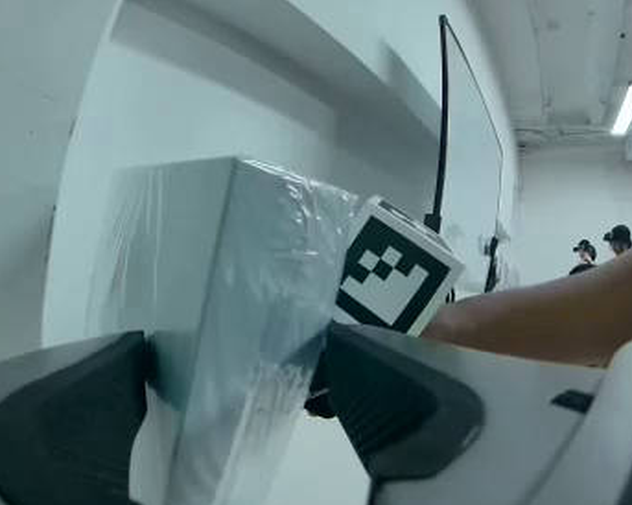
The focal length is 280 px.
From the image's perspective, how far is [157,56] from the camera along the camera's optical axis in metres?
0.371

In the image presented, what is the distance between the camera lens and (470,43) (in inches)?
59.39

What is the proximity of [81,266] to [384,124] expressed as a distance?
999 millimetres

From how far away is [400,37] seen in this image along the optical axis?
0.729m

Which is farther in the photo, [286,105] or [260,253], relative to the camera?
[286,105]

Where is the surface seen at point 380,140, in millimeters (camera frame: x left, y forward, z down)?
(-247, 977, -391)

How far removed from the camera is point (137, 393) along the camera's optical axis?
7.0cm

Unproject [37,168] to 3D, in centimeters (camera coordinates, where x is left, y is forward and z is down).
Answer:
(27.3, 17.8, -7.4)

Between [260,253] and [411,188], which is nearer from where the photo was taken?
[260,253]

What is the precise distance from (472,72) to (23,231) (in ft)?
4.239

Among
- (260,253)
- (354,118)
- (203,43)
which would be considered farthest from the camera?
(354,118)

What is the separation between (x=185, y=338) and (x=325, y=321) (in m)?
0.042

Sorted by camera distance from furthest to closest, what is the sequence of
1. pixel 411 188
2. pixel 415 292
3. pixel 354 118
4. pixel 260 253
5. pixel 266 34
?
pixel 411 188, pixel 354 118, pixel 266 34, pixel 415 292, pixel 260 253

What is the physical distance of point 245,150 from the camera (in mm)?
570

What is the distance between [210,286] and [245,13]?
0.623 meters

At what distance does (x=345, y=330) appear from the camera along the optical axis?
3.45 inches

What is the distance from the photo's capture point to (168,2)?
348 millimetres

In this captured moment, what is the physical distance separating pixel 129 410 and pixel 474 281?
56.14 inches

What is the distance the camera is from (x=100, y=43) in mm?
187

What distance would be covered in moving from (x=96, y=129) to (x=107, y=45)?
160 millimetres

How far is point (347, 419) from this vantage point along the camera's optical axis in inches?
3.43

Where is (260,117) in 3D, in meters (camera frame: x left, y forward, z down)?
(0.116, 0.579, -0.310)

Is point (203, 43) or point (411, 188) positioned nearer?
point (203, 43)
